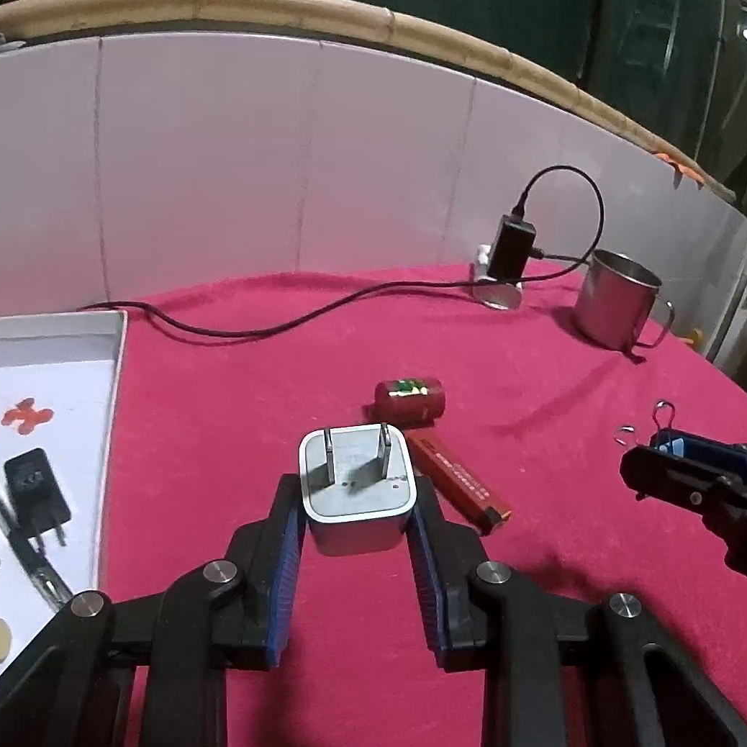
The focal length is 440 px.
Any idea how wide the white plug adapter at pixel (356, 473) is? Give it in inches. About 1.1 inches.
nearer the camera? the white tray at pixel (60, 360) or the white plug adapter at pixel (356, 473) I'd say the white plug adapter.
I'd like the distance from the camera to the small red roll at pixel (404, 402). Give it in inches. Looks like 11.1 inches.
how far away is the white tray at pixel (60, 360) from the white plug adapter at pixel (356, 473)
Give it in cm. Roughly 29.1 centimetres.
